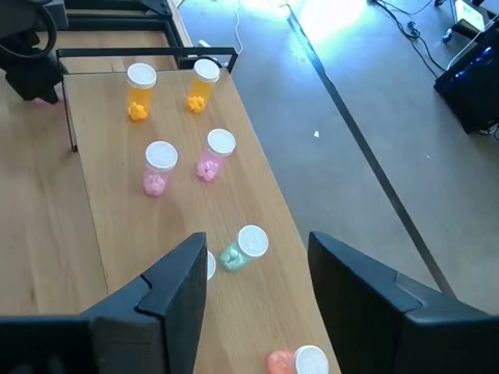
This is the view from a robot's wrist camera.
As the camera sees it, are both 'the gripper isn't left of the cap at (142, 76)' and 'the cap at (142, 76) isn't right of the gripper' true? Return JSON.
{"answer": "yes"}
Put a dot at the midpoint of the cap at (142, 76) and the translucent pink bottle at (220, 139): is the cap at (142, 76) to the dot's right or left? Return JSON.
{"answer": "left"}
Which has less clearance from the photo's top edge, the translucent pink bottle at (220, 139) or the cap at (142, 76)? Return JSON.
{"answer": "the cap"}
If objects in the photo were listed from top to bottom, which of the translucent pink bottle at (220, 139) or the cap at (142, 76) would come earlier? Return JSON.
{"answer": "the cap"}
